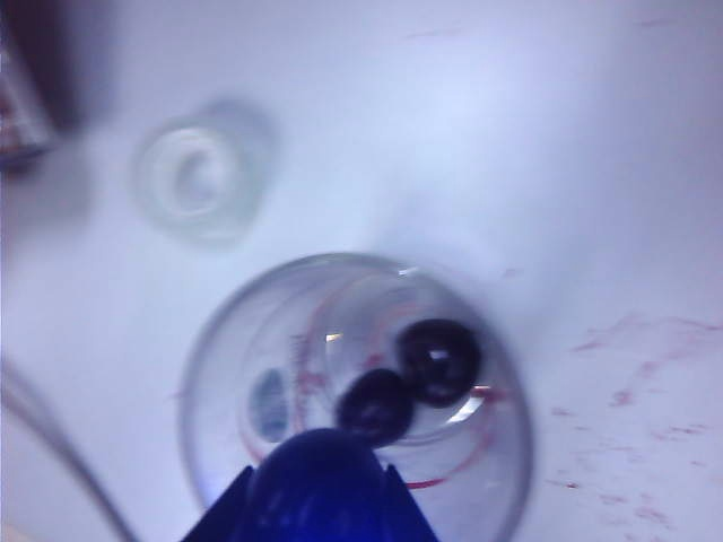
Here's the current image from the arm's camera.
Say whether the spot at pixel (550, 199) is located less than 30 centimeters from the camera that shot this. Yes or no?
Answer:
yes
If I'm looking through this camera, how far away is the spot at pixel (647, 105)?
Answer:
17.7 centimeters
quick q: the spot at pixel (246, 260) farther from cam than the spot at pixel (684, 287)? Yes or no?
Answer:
yes
